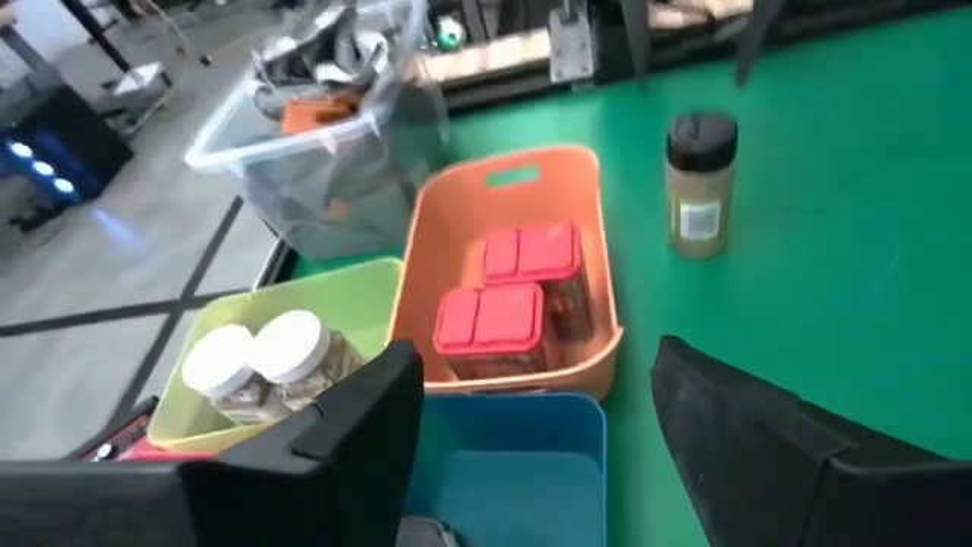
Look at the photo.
Which is the smaller object in reality, the orange tray seen at 471,205 or the round jar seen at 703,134?
Answer:
The round jar.
Which way must the orange tray seen at 471,205 move to reach the round jar, left or right?
Answer:
Right.
